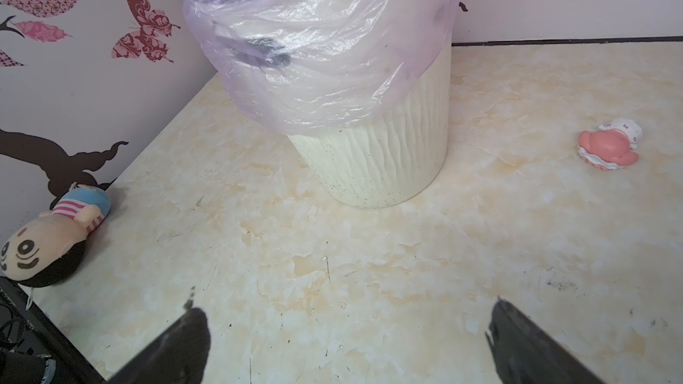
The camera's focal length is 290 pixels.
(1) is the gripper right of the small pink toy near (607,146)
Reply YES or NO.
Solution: NO
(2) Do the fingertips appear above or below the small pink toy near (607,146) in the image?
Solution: below
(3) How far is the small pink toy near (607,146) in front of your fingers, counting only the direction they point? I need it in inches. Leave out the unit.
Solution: 10
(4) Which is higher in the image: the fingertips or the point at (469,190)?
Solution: the point at (469,190)
